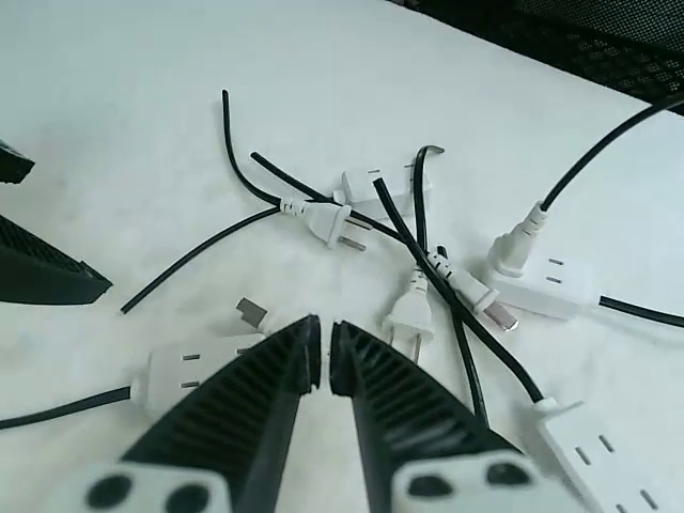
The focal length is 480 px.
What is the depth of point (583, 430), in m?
0.19
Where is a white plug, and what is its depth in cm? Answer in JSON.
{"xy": [328, 221], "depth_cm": 26.5}
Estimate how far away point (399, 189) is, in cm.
29.1
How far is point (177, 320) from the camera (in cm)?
23.0
